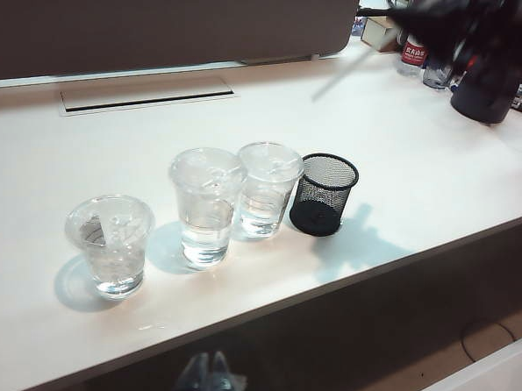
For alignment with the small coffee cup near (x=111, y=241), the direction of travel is left.
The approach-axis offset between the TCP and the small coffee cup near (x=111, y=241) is 30.9 centimetres.
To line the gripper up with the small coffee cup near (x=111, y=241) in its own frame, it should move 14.7 centimetres to the left and 16.7 centimetres down.
